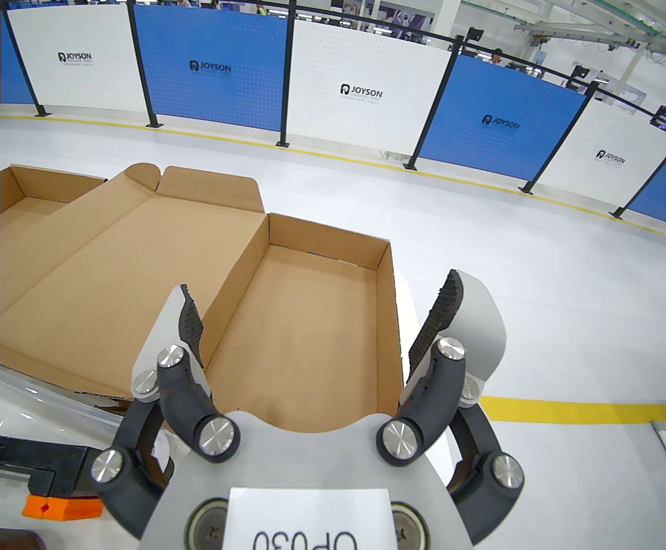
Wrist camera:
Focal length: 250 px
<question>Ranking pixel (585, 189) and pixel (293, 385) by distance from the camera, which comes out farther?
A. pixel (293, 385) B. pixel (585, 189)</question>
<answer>B. pixel (585, 189)</answer>
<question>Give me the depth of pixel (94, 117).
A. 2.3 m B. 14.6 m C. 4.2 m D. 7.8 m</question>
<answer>A. 2.3 m</answer>
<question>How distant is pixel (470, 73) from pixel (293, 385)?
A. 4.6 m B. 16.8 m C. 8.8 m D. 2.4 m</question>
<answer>D. 2.4 m</answer>
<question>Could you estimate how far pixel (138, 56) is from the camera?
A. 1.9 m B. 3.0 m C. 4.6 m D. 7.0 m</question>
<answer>A. 1.9 m</answer>
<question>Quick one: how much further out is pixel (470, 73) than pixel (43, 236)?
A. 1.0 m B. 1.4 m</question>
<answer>B. 1.4 m</answer>
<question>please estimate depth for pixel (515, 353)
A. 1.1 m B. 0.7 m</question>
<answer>A. 1.1 m</answer>
